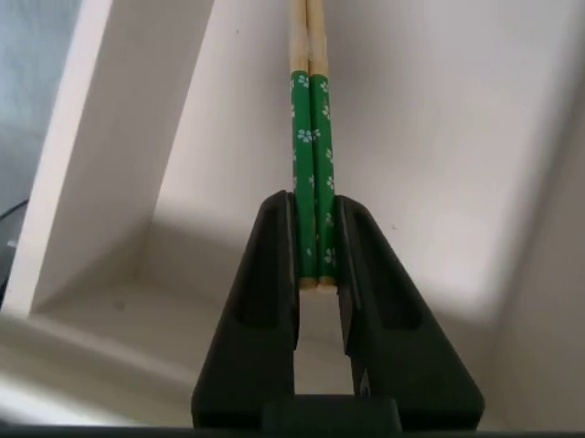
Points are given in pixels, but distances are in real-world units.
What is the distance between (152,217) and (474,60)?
30.8 cm

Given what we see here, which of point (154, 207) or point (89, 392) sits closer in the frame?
point (89, 392)

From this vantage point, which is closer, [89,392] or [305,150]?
[305,150]

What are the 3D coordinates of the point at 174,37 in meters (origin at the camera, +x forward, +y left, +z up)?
(0.303, 0.091, 0.140)

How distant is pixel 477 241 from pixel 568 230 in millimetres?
65

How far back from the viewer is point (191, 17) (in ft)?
1.04

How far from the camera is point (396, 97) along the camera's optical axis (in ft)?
1.13

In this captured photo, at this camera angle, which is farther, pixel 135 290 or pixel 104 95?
pixel 135 290

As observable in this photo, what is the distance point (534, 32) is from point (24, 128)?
2.782 feet

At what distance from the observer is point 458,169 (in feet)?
1.13

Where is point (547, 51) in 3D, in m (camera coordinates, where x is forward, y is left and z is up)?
(0.323, -0.206, 0.135)

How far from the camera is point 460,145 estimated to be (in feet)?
1.12

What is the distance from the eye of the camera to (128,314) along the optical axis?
0.29 metres

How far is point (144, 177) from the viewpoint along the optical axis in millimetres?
324

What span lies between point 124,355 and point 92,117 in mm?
147

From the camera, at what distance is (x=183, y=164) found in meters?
0.35

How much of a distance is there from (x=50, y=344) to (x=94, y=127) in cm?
13.5

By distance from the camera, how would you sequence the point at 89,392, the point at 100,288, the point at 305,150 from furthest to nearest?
the point at 100,288
the point at 89,392
the point at 305,150

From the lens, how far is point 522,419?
11.20 inches

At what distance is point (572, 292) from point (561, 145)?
13.3cm

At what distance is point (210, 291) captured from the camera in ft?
1.18

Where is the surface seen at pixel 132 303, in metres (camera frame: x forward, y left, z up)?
(0.312, 0.127, -0.067)

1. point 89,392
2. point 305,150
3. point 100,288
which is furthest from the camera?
point 100,288
